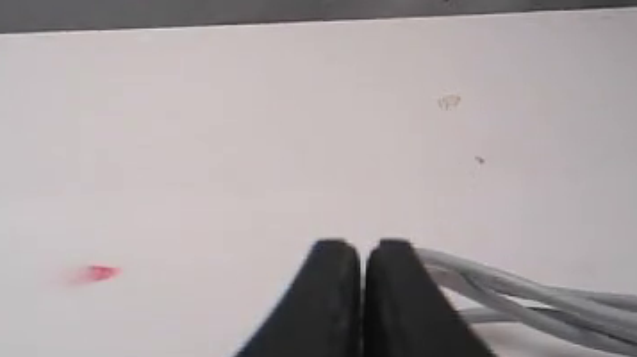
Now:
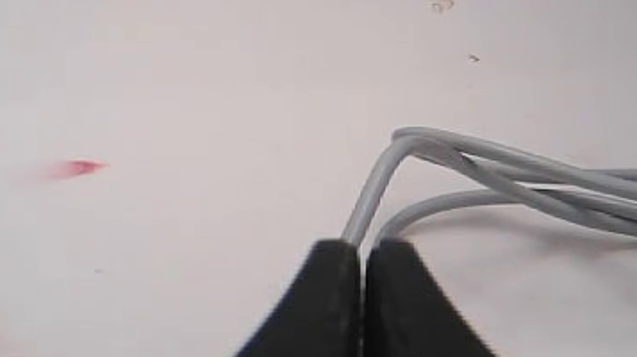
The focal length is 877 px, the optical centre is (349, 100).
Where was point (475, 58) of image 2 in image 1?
[481, 160]
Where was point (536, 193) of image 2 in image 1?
[536, 313]
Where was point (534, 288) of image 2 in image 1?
out of view
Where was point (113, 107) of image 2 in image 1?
[129, 207]
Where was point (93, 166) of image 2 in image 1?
[110, 272]
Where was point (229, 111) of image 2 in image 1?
[242, 213]
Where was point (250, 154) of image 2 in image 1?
[263, 260]
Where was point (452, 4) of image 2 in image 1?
[458, 101]
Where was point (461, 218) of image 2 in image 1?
hidden
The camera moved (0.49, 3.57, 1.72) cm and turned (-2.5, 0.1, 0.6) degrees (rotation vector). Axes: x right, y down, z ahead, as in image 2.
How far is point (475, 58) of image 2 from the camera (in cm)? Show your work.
Same point in image 1: (481, 160)
Lens distortion: small
Without the rotation = (481, 160) rotated by (2.5, -0.1, -0.6) degrees = (480, 120)
Parallax in y = 120 - 58 = 62 px
Pixels from centre = 120 - 100 = 20 px
Depth = (focal length × move down - pixels from centre × move ahead) / parallax = (877 × 3.57 - 20 × 1.72) / 62 = (3130.89 - 34.4) / 62 = 3096.49 / 62 = 49.9 cm
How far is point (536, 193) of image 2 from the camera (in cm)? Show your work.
Same point in image 1: (536, 313)
Lens distortion: small
Without the rotation = (536, 313) rotated by (2.5, -0.1, -0.6) degrees = (535, 271)
Parallax in y = 271 - 193 = 78 px
Pixels from centre = 271 - 100 = 171 px
Depth = (focal length × move down - pixels from centre × move ahead) / parallax = (877 × 3.57 - 171 × 1.72) / 78 = (3130.89 - 294.12) / 78 = 2836.77 / 78 = 36.4 cm
